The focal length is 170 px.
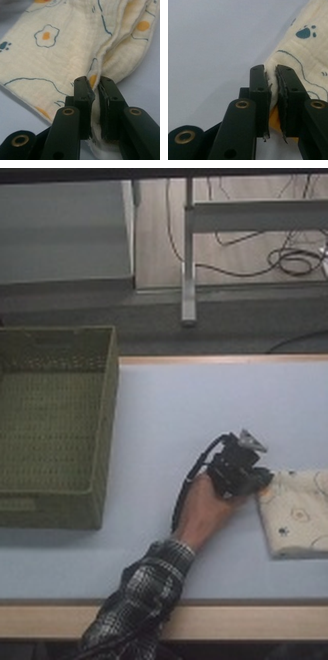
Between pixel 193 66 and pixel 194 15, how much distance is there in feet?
0.173

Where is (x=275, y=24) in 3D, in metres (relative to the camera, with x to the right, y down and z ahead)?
(0.025, -0.051, 0.153)

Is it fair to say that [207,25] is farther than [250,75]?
Yes

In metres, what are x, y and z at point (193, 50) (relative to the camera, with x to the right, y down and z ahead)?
(-0.041, -0.022, 0.131)

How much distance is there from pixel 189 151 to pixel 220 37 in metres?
0.103

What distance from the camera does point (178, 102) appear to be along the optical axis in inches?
4.35

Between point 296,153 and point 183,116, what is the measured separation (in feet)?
0.246

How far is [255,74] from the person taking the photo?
9.8cm

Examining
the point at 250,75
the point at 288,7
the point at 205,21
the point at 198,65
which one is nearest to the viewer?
the point at 250,75

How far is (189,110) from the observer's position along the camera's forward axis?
0.357 feet

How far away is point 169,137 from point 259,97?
4.1 centimetres

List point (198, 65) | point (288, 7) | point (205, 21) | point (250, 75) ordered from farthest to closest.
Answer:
point (288, 7), point (205, 21), point (198, 65), point (250, 75)

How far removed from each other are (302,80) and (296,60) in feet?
0.051

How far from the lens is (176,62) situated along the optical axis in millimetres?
125

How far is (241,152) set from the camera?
0.166 ft

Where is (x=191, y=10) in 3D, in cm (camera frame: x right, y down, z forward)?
(-4.9, -6.1, 15.1)

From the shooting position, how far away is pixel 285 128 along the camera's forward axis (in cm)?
8.1

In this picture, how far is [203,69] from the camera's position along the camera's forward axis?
124mm

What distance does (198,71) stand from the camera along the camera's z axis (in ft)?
0.402

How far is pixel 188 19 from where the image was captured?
0.145 m

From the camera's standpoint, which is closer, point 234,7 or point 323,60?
point 323,60
